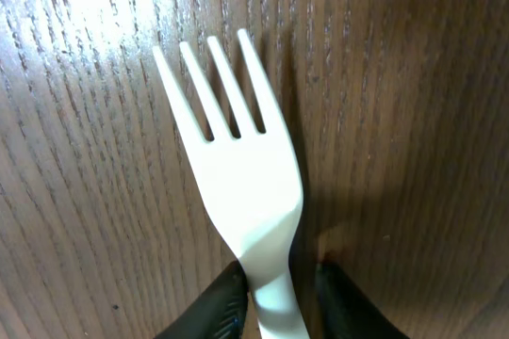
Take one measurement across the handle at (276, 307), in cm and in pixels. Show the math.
True size ≈ 1.3 cm
Opposite edges: (257, 313), (296, 301)
Size in the image = √((296 - 257)² + (313 - 301)²) = 41 px
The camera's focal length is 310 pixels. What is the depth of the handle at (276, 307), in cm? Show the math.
Distance = focal length × true size / size in the image = 310 × 1.3 / 41 = 9.8 cm
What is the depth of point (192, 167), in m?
0.078
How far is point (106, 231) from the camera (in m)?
0.091
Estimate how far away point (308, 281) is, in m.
0.098
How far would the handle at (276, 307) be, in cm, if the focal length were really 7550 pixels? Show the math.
Distance = focal length × true size / size in the image = 7550 × 1.3 / 41 = 239.4 cm
